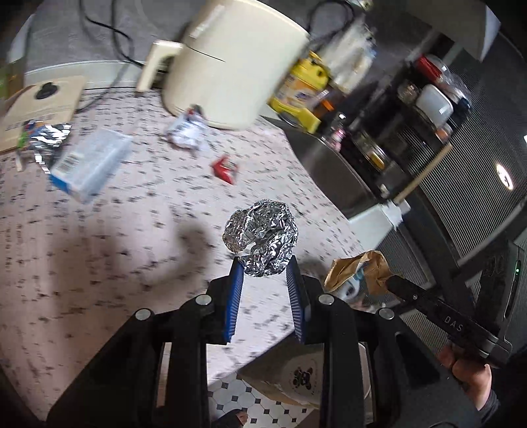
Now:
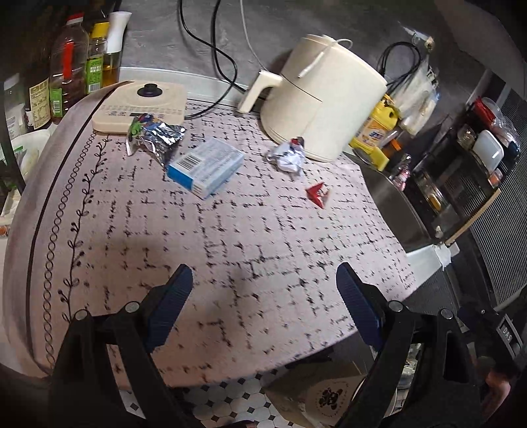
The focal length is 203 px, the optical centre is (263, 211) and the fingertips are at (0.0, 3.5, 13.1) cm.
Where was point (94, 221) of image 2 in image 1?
out of view
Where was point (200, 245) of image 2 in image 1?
[83, 261]
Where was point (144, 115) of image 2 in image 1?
[28, 122]
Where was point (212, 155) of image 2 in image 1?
[93, 149]
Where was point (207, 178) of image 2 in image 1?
[84, 177]
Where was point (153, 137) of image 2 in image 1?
[39, 143]
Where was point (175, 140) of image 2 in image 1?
[59, 140]
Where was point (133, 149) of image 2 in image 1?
[23, 163]
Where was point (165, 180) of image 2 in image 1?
[50, 191]
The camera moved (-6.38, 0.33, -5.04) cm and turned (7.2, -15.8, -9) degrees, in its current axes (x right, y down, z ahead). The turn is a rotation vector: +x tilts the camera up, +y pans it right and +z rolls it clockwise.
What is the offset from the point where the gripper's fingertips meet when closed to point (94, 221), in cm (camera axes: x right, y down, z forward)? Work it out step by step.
In image 1: out of view, so can't triangulate
Depth ≈ 16.8 cm
Right of the camera ≈ -18.8 cm
Down from the camera ≈ 1.2 cm
From the fingertips = (right, down, depth) - fingertips = (-18.8, 1.2, 16.8) - (0.0, 3.5, 13.1) = (-18.8, -2.3, 3.7) cm
If I closed now, would that point be between the fingertips? no
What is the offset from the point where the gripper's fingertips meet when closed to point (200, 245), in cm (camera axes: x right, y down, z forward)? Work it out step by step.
In image 1: (83, 261)
Lens distortion: too large to triangulate
Depth ≈ 21.4 cm
Right of the camera ≈ -6.9 cm
Down from the camera ≈ 3.8 cm
From the fingertips = (right, down, depth) - fingertips = (-6.9, 3.8, 21.4) - (0.0, 3.5, 13.1) = (-6.9, 0.3, 8.3) cm
If I closed now, would that point be between the fingertips? no
